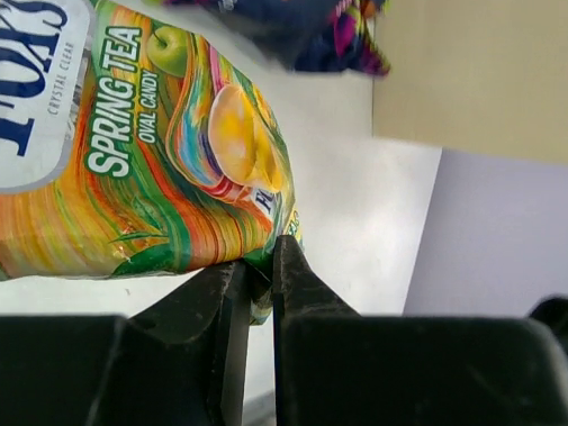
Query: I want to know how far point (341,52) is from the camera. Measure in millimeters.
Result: 324 mm
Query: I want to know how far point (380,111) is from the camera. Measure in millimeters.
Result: 517 mm
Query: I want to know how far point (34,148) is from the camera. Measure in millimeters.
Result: 112 mm
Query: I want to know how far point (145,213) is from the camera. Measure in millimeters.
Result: 116 mm
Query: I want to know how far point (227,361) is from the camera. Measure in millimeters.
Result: 77 mm
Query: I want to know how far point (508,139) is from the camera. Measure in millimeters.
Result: 455 mm
